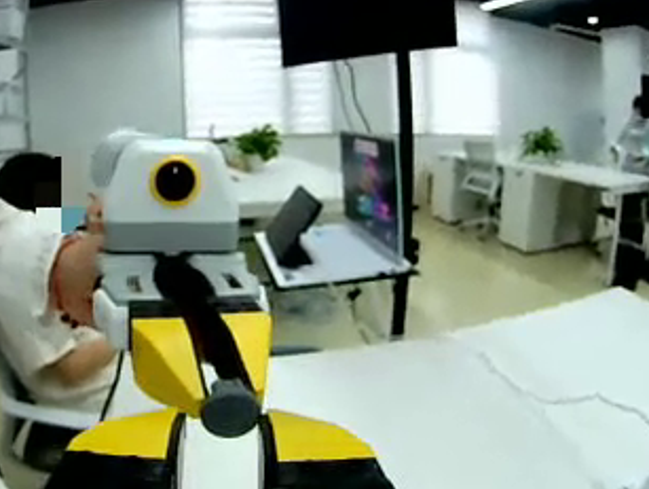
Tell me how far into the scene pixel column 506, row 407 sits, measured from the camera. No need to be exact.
0.6 meters
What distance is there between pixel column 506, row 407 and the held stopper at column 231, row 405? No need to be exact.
0.6 meters
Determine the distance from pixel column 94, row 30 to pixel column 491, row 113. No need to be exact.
4.5 meters
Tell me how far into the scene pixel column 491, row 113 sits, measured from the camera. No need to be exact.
5.0 meters
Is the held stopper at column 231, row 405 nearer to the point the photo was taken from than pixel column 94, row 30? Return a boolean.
True
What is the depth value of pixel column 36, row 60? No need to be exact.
3.5 meters
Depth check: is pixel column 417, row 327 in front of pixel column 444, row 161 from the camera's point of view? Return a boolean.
True
